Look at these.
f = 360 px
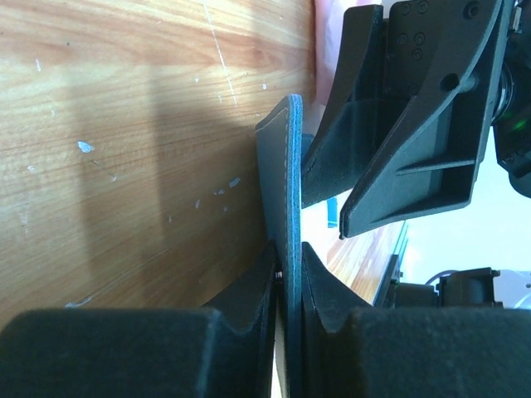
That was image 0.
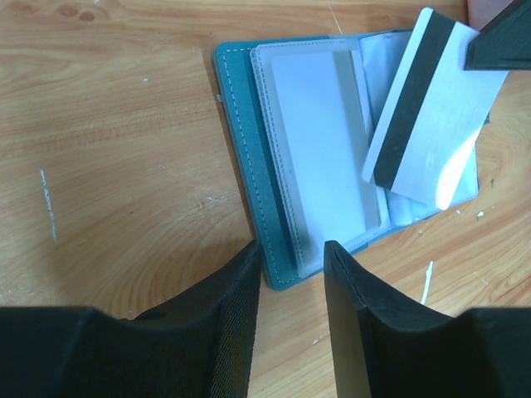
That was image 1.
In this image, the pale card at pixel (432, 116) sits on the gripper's right.
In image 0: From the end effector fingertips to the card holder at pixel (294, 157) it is 6.4 cm.
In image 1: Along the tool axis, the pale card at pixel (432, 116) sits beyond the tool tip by 6.4 cm.
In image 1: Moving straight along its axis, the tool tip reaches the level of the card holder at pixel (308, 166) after 2.9 cm.
